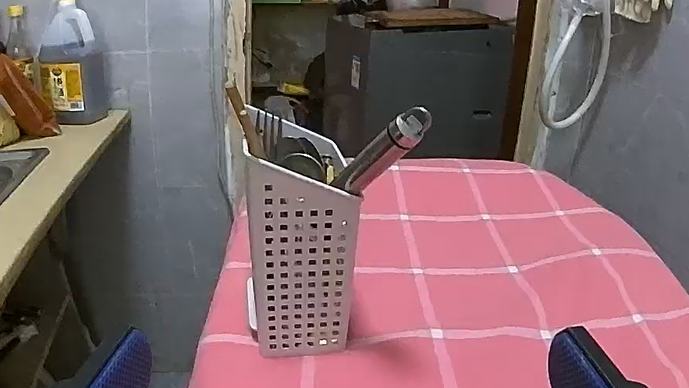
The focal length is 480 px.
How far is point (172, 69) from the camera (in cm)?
90.4
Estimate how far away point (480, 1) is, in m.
1.70
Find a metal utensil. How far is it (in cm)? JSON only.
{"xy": [407, 129], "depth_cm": 26.5}
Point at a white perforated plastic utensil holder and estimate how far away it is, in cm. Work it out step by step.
Position in the image: (303, 225)
Edges: (251, 252), (355, 245)
Span in pixels = √((355 - 251)² + (252 - 245)²) = 104 px
Actual span ≈ 7.0 cm
Depth = focal length · actual span / span in pixels = 480 · 7.0 / 104 = 32.3 cm
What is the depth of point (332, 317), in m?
0.35
